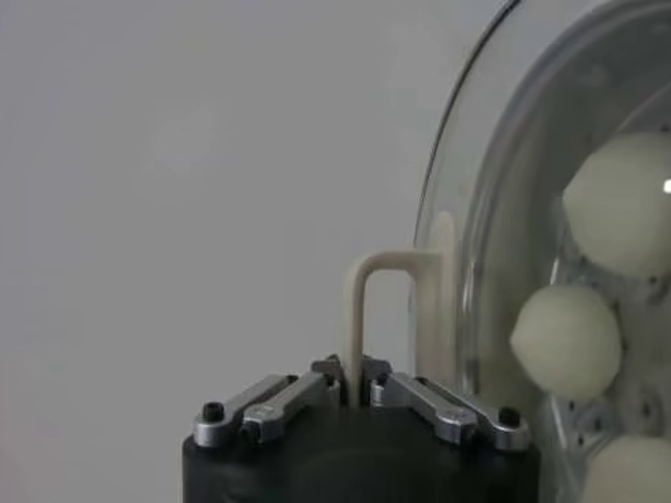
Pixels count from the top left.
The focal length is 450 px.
the point at (571, 310)-to-point at (155, 49) depth gap: 0.26 metres
the point at (428, 58) z distance from camera: 0.53 metres
the baozi located at (638, 202) distance from lens: 0.22 metres
the point at (130, 218) camera depth: 0.51 metres
